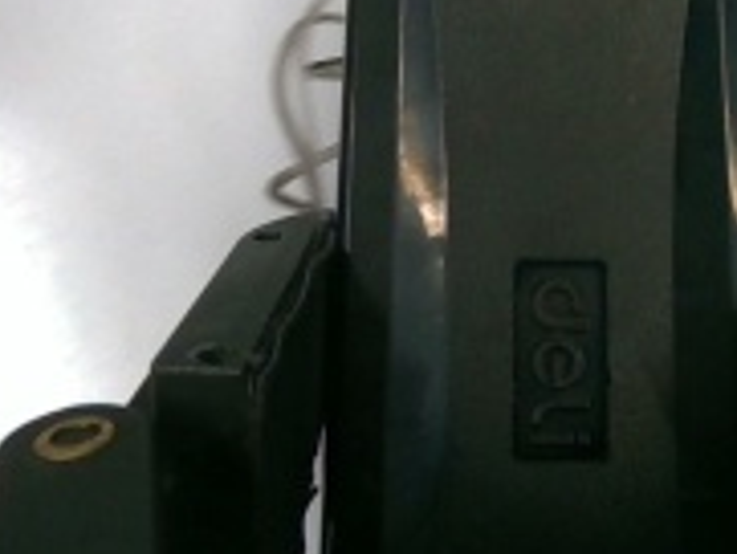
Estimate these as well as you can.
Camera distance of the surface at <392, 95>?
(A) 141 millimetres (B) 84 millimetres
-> B
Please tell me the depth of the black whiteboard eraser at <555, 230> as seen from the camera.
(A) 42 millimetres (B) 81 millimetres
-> B
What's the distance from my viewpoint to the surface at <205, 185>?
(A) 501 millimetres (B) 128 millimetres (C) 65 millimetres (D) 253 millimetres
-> B
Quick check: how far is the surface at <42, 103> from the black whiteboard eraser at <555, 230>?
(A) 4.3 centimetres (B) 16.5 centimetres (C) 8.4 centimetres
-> C
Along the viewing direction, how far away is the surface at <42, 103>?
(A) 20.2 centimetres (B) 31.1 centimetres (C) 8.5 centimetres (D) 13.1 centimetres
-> D
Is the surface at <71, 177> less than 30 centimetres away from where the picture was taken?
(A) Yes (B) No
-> A
